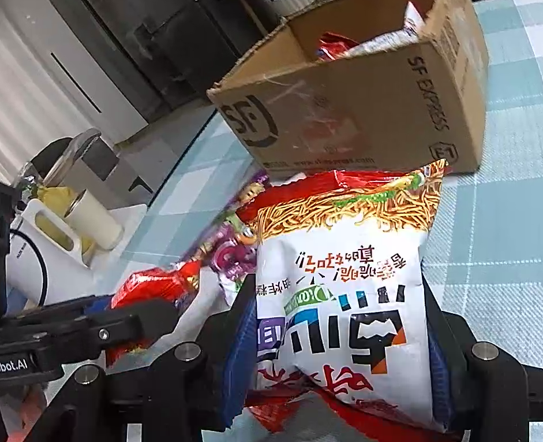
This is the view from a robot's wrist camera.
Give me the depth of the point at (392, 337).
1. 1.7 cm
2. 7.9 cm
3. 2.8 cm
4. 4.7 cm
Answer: 2
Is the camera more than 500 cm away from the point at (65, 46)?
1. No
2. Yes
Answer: 1
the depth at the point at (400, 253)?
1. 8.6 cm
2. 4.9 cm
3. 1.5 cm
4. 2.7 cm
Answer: 1
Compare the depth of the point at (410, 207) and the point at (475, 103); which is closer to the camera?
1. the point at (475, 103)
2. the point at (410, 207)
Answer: 2
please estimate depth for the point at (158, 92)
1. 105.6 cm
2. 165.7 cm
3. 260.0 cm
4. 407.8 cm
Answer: 3
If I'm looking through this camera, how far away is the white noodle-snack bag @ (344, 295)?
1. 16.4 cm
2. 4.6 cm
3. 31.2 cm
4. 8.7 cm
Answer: 4
